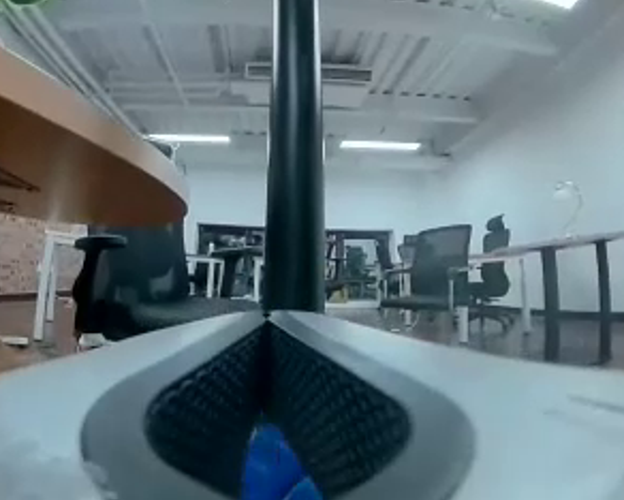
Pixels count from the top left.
Does the camera see the spot at pixel (208, 272) at a greater distance than the spot at pixel (82, 71)? yes
Find the distance between the spot at pixel (411, 165) and the camera. Answer in a sentence. In this image, the depth of the spot at pixel (411, 165) is roughly 17.7 feet.
What's the depth to the spot at pixel (469, 114)? Answer in a sentence. The z-distance from the camera to the spot at pixel (469, 114) is 14.1 feet.
